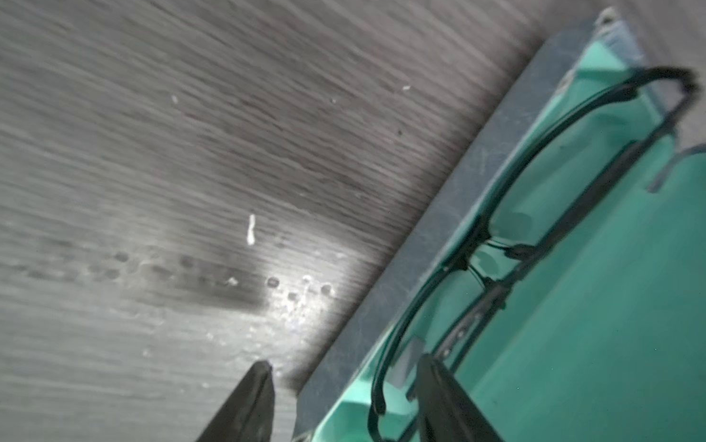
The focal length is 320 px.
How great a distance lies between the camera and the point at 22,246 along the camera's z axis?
0.079 meters

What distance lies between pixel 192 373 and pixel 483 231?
0.363 feet

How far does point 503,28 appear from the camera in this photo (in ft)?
0.316

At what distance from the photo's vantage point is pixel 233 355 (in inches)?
4.40

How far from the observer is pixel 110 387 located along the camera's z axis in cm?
10.2

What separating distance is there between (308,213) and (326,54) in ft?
0.143

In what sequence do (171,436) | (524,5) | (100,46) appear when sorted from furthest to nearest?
1. (171,436)
2. (524,5)
3. (100,46)

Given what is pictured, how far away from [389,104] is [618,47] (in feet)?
0.235

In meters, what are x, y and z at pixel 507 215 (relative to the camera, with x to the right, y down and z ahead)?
(0.056, -0.002, 0.118)

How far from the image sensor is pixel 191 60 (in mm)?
75

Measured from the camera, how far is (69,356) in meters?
0.095

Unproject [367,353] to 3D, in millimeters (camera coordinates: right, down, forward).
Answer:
(5, 42, 112)

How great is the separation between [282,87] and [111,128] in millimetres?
44

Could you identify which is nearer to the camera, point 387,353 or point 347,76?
point 347,76

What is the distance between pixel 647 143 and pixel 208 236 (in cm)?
13.7

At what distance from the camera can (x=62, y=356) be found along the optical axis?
94mm

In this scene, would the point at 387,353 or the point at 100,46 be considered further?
the point at 387,353

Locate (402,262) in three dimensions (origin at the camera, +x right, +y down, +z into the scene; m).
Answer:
(0.017, 0.013, 0.114)

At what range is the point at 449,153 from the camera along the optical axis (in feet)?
0.351

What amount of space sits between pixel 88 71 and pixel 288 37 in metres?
0.047

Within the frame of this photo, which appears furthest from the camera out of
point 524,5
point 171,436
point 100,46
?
point 171,436

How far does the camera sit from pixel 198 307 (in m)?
0.101

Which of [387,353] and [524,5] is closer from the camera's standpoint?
[524,5]
